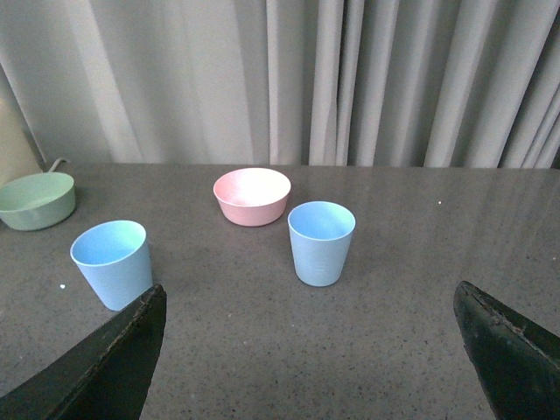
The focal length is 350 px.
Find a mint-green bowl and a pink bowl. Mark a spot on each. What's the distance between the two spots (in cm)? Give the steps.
Mint-green bowl: pixel (26, 196), depth ≈ 57.6 cm
Pink bowl: pixel (251, 194), depth ≈ 59.4 cm
Gap in the image plane ≈ 37.5 cm
Depth gap = 59.4 - 57.6 = 1.8 cm
Straight-line distance = sqrt(gap in the image plane^2 + depth gap^2) = sqrt(37.5^2 + 1.8^2) = 37.5 cm
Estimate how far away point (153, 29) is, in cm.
59.4
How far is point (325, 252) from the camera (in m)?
0.38
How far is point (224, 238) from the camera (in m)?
0.50
